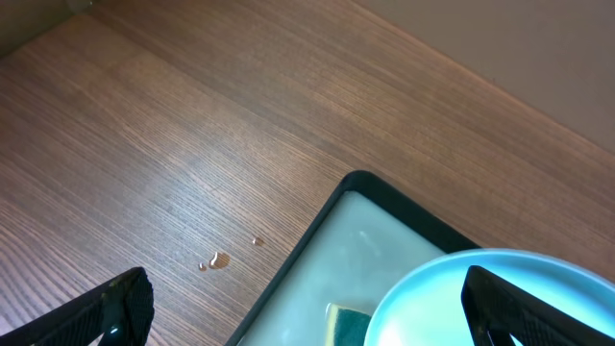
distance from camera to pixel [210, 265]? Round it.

30 centimetres

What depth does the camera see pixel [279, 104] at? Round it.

39 centimetres

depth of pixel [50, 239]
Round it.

29 centimetres

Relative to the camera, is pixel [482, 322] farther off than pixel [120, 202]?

no

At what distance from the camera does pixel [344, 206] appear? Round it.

34 centimetres

